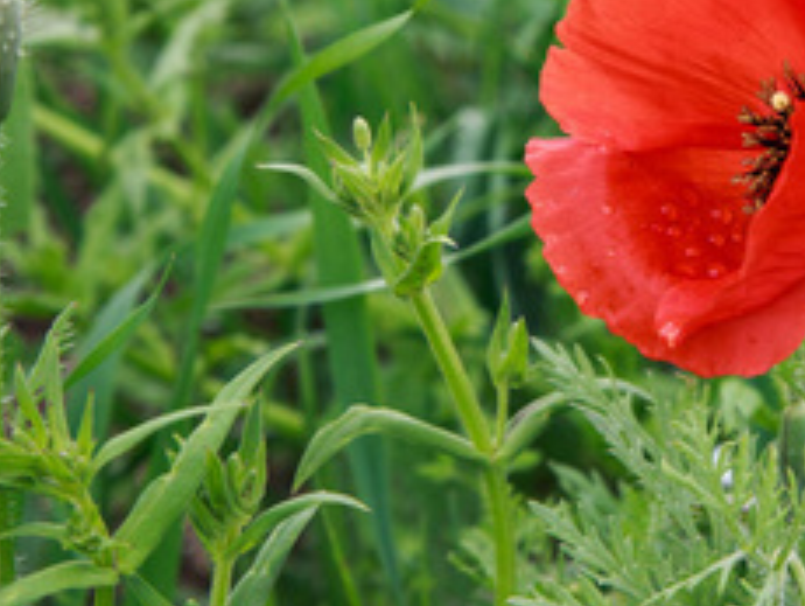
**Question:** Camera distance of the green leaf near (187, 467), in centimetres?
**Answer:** 32.3

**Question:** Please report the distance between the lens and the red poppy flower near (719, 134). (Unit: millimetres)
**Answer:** 351

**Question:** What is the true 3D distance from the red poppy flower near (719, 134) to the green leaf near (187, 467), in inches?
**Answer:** 3.3

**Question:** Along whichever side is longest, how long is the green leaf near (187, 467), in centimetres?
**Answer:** 3.5

